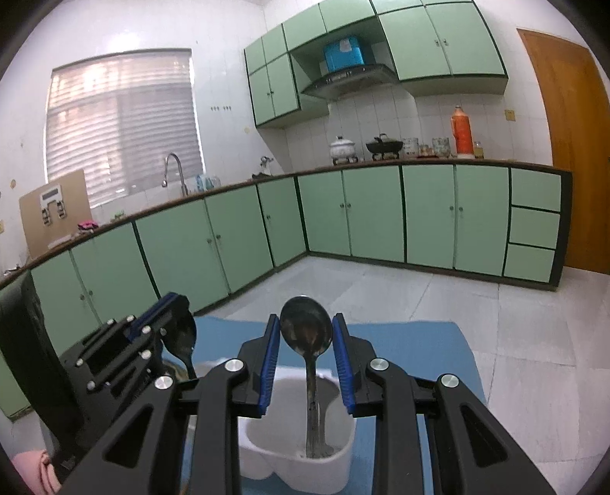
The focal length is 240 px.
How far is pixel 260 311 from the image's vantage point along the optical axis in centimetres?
146.0

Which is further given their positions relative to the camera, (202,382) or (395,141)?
(395,141)

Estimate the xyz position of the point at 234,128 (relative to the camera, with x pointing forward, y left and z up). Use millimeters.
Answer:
(2113, 715, 1213)

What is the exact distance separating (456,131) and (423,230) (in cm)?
72.1

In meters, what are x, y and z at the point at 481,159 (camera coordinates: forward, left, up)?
(1.046, -1.041, 0.543)

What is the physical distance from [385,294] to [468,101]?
170.0 cm

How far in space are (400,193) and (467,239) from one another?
1.817 ft

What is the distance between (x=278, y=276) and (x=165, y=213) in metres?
1.045

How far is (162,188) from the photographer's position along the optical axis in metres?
1.661

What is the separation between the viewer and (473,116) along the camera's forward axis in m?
1.313

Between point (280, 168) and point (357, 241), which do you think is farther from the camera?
point (280, 168)

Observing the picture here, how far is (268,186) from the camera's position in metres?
1.844

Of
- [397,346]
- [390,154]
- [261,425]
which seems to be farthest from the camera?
[390,154]

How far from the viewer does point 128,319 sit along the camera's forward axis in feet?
0.492

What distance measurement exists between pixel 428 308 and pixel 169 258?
156.4 centimetres

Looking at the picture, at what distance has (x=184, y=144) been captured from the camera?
1.755m

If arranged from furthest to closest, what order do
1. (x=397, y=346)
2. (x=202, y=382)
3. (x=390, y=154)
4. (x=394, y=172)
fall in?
(x=390, y=154)
(x=394, y=172)
(x=397, y=346)
(x=202, y=382)

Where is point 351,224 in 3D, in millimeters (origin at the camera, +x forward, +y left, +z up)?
(1855, -367, 187)

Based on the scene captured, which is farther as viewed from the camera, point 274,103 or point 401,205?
point 274,103

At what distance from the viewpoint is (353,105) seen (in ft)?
6.492

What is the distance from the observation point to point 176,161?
5.649 feet

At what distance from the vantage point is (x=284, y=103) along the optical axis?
6.393ft

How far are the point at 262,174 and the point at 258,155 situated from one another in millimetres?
557
